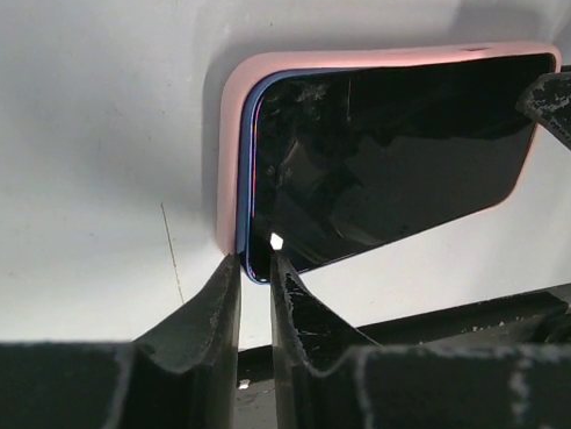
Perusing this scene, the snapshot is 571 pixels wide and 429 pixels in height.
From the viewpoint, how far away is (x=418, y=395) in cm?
3.2

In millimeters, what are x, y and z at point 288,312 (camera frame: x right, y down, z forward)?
(1, 21, 97)

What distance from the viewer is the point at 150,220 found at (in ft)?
0.440

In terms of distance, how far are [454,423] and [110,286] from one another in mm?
125

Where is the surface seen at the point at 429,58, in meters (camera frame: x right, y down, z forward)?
(0.045, -0.049, 0.145)

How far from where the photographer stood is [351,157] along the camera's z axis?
14.7 centimetres

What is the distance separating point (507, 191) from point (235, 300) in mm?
159

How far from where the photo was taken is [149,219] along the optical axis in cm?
13.4

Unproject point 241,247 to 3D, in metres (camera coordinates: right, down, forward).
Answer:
(-0.014, 0.010, 0.144)

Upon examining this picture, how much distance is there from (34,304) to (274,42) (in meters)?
0.102

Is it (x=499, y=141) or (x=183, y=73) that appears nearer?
(x=183, y=73)

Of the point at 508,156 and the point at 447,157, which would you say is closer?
the point at 447,157

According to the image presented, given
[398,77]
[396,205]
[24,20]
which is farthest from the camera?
[396,205]

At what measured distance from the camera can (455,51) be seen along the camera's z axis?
0.503ft

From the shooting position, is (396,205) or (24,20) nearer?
(24,20)

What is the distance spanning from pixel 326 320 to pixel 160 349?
3.5 centimetres

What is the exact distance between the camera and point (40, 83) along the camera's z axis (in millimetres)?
102

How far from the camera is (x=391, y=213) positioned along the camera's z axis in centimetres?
17.5

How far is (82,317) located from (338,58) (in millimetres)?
110

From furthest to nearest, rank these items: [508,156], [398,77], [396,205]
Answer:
[508,156] → [396,205] → [398,77]

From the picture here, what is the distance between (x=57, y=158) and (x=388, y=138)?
101mm

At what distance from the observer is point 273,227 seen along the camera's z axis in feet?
0.468

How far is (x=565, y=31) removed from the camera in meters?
0.196
